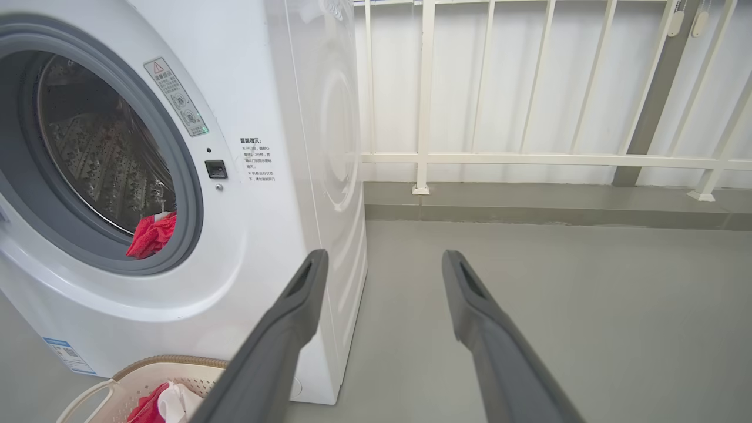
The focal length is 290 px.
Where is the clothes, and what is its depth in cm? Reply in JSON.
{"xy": [151, 235], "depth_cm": 45.4}
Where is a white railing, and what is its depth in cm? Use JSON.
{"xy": [528, 158], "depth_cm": 121.2}
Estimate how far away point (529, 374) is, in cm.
6.0
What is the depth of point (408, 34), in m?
1.121
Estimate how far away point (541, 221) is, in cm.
118.5
